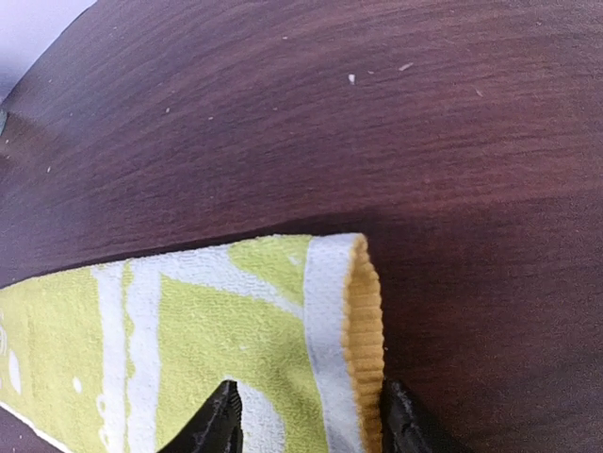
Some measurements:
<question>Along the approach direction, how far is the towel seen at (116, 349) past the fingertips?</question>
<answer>Something like 0.030 meters.</answer>
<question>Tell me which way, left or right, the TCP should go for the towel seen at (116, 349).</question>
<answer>Left!</answer>
